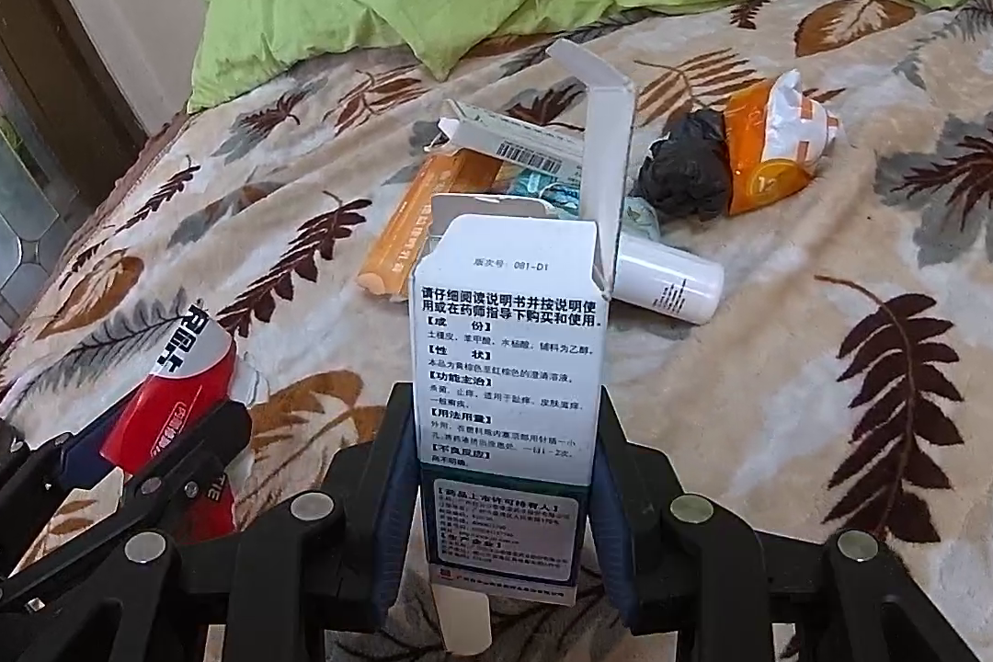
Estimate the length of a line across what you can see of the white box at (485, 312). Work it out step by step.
Physical size ≈ 3.4 cm
Edges: (409, 303), (606, 327)
Apparent size = √((606 − 409)² + (327 − 303)²) = 198 px
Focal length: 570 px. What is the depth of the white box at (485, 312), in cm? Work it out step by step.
Distance = focal length × physical size / apparent size = 570 × 3.4 / 198 = 9.8 cm
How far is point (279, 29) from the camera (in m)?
0.631
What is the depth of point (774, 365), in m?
0.213
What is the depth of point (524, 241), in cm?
10.4
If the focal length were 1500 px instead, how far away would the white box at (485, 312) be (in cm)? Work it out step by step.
Distance = focal length × physical size / apparent size = 1500 × 3.4 / 198 = 25.8 cm
